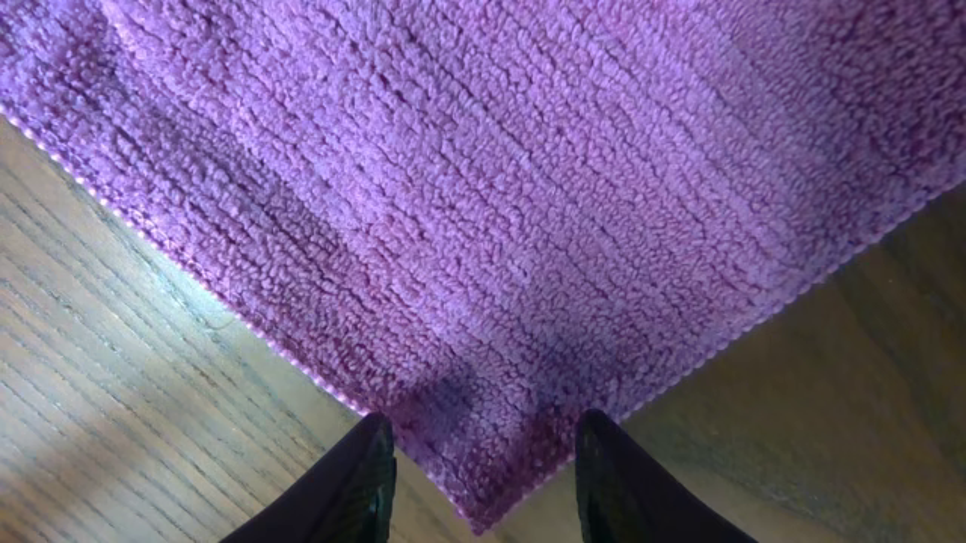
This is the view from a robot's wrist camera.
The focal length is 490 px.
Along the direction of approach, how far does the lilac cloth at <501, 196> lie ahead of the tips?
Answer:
1.6 centimeters
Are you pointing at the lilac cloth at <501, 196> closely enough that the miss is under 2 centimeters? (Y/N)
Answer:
N
